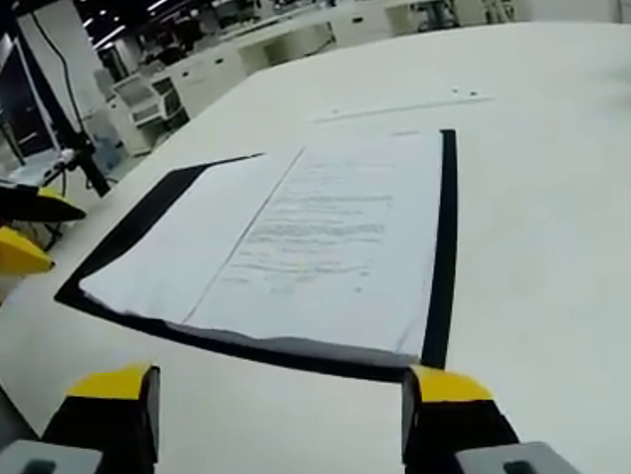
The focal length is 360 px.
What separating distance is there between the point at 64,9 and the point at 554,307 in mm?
5513

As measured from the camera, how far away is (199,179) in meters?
0.532

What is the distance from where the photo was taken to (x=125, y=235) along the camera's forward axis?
471 millimetres

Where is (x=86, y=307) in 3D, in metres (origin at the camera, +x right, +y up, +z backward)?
(-0.269, -0.089, -0.357)

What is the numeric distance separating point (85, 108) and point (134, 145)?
40.62 inches

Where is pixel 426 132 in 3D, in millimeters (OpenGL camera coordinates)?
(138, 126, -410)

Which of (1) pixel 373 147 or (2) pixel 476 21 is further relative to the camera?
(2) pixel 476 21

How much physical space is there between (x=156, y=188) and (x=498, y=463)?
622 mm

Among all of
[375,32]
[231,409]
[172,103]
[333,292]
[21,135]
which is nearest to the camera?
[231,409]

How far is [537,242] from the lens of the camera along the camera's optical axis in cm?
23.9

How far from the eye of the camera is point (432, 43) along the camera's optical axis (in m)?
0.788

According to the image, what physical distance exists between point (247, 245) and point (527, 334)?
0.839 ft

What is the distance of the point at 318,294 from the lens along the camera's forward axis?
26.2 centimetres

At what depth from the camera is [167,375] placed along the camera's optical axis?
250mm

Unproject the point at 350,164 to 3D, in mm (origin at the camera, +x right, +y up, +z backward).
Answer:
(40, 82, -400)

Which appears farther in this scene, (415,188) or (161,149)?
(161,149)

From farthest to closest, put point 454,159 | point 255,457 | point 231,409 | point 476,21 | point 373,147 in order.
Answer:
point 476,21, point 373,147, point 454,159, point 231,409, point 255,457

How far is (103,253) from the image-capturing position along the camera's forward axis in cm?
44.8

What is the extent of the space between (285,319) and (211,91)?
2.773 m

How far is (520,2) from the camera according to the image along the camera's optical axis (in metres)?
1.972

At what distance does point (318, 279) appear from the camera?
0.900ft

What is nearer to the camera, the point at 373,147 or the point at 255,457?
the point at 255,457

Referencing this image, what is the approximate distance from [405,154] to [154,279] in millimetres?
305
